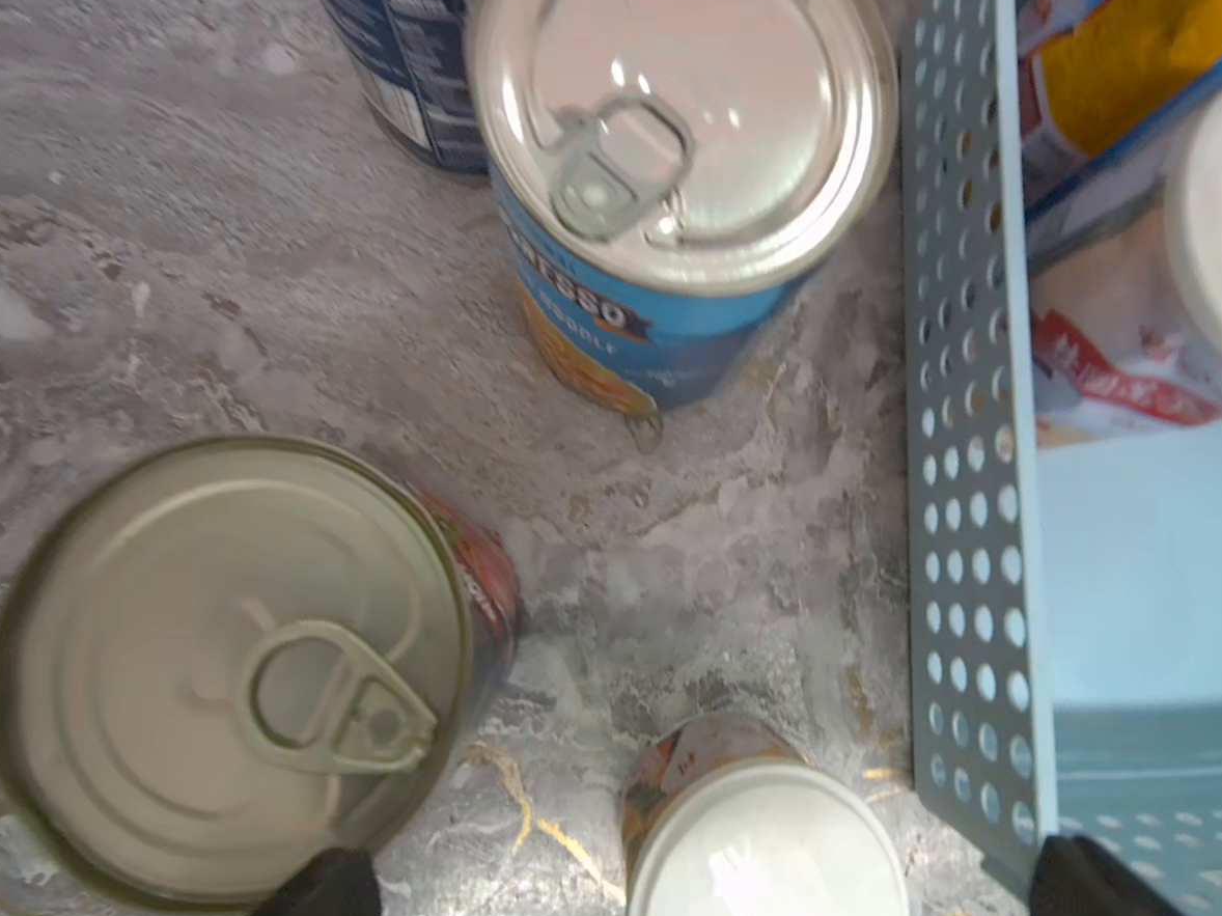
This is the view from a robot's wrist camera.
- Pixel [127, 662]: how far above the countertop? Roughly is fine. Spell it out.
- Ten centimetres.
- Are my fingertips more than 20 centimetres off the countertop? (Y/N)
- N.
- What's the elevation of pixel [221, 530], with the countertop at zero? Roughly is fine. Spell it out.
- Ten centimetres.
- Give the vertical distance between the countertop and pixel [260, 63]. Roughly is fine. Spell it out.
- Zero centimetres.
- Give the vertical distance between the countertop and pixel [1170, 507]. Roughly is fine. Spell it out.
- Zero centimetres.
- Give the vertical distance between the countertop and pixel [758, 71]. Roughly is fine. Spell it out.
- Eleven centimetres.
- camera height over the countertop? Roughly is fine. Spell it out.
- Twenty-three centimetres.
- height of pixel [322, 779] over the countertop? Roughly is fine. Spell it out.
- Ten centimetres.
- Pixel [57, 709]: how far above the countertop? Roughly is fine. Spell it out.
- Ten centimetres.
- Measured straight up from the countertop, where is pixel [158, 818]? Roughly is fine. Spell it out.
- Ten centimetres.
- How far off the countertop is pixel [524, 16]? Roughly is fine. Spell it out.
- Eleven centimetres.
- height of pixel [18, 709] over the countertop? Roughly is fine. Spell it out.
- Ten centimetres.
